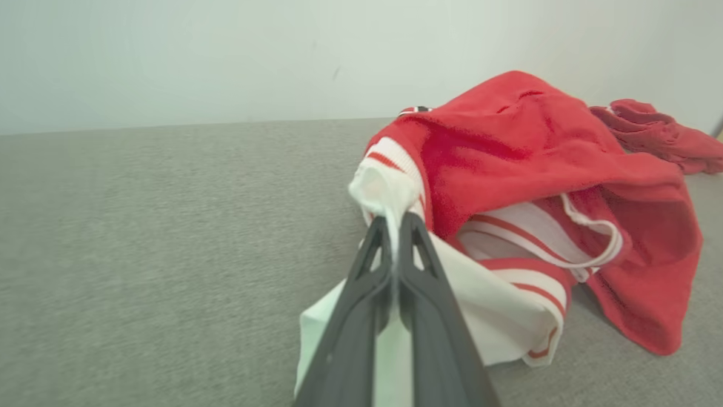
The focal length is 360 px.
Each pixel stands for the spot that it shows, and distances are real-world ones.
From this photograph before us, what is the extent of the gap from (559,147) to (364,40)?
16.34 inches

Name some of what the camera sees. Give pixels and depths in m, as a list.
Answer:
- garment (531, 169): 0.152 m

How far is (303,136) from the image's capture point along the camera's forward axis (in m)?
0.338

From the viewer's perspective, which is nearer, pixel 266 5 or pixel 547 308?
pixel 547 308

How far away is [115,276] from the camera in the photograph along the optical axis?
17.9 cm

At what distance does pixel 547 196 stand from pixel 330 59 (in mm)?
428

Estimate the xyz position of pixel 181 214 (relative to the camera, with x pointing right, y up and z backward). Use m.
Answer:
(-0.107, -0.007, -0.220)

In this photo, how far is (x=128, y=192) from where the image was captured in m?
0.232

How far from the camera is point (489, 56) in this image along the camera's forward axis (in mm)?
595

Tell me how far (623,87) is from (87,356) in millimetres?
988

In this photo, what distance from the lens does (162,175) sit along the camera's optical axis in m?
0.252

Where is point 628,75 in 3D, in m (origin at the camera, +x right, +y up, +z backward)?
(0.596, 0.286, -0.740)

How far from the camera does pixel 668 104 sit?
0.848 meters

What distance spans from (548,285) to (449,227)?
2.06 inches

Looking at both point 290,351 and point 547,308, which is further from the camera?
point 290,351

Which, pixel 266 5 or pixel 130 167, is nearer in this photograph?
pixel 130 167

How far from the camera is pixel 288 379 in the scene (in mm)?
150

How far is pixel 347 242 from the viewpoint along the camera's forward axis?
0.707 feet
